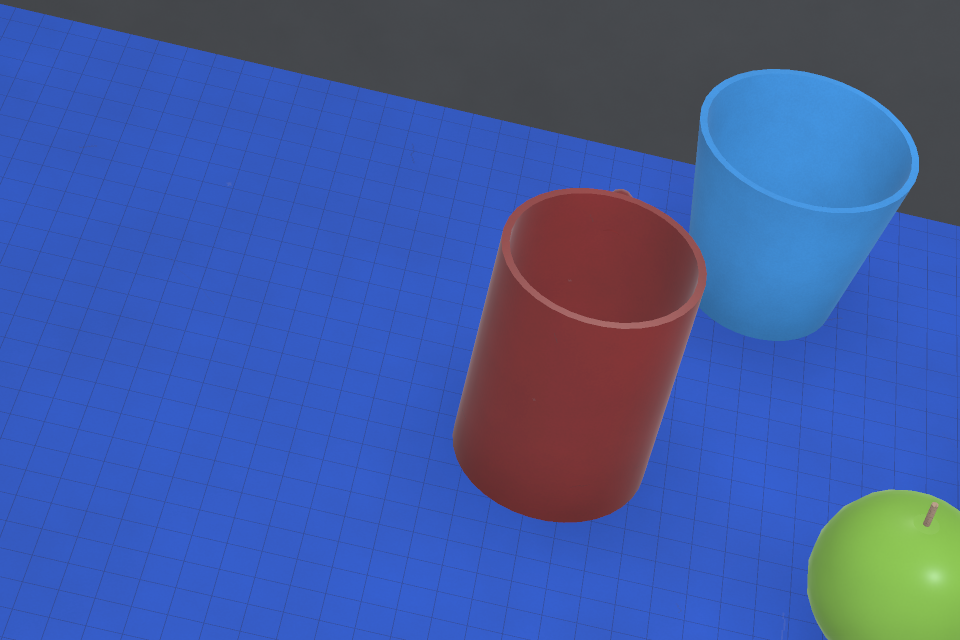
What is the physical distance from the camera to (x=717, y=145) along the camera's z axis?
1053mm

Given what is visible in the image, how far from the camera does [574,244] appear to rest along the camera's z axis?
3.144 feet

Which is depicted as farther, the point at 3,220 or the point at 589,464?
the point at 3,220

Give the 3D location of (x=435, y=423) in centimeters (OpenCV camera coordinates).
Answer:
(-1.7, 4.0, 98.3)

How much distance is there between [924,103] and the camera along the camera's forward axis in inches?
52.13

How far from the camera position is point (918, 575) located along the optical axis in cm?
88.7

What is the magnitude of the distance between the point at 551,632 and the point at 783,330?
198 mm

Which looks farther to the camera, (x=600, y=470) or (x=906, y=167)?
(x=906, y=167)

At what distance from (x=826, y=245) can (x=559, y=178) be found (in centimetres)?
14.6

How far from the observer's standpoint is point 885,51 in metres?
1.31

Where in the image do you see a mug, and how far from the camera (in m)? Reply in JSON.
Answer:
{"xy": [570, 374], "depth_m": 0.906}

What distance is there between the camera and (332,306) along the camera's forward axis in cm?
102.0

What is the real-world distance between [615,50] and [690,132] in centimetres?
6.4

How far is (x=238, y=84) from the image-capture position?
43.84 inches

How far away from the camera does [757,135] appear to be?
3.497 feet

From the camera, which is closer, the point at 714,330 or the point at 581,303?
the point at 581,303

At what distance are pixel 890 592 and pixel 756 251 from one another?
0.18 meters

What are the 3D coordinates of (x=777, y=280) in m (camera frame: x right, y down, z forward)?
(0.119, -0.016, 1.023)
